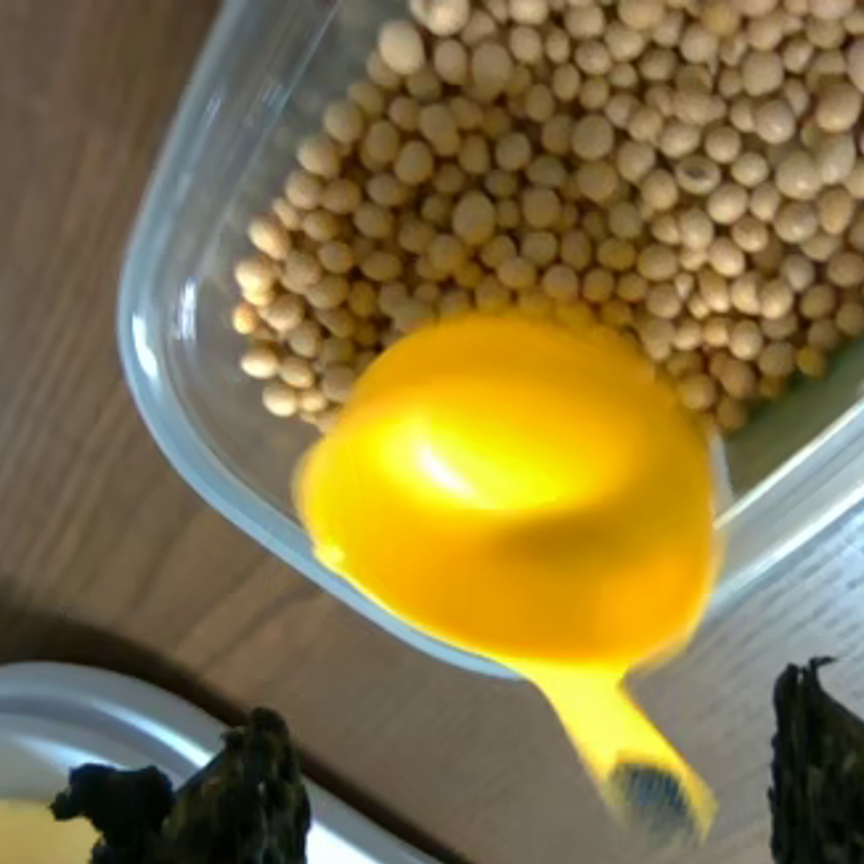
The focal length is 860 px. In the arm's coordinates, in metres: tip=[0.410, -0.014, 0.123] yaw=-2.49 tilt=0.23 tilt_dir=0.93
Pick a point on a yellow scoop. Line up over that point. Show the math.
Yellow scoop: pixel (502, 491)
Spot straight below the gripper: (580, 537)
Error right in the picture ≈ -0.014 m
Error up in the picture ≈ 0.007 m
Picture right, in the arm's axes = (cos(yaw), sin(yaw)) = (cos(-2.49), sin(-2.49)) = (-0.795, -0.606)
Picture up, in the arm's axes = (-sin(yaw), cos(yaw)) = (0.606, -0.795)
Move = error right · picture right + error up · picture up = -0.014 · (-0.795, -0.606) + 0.007 · (0.606, -0.795) = (0.015, 0.003) m
New position = tip + move = (0.410, -0.014) + (0.015, 0.003) = (0.425, -0.011) m
Length of the move = √(0.015² + 0.003²) = 0.015 m
Lined up to begin with (within 0.02 m)? 0.015 < 0.02, so yes
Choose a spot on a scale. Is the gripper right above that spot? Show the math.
Scale: pixel (43, 716)
Spot straight below the gripper: (580, 537)
Error right in the picture ≈ -0.180 m
Error up in the picture ≈ -0.128 m
Picture right, in the arm's axes = (cos(yaw), sin(yaw)) = (cos(-2.49), sin(-2.49)) = (-0.795, -0.606)
Picture up, in the arm's axes = (-sin(yaw), cos(yaw)) = (0.606, -0.795)
Move = error right · picture right + error up · picture up = -0.180 · (-0.795, -0.606) + (-0.128) · (0.606, -0.795) = (0.066, 0.211) m
New position = tip + move = (0.410, -0.014) + (0.066, 0.211) = (0.476, 0.197) m
Length of the move = √(0.066² + 0.211²) = 0.221 m
Lined up (within 0.02 m)? 0.221 ≥ 0.02, so no
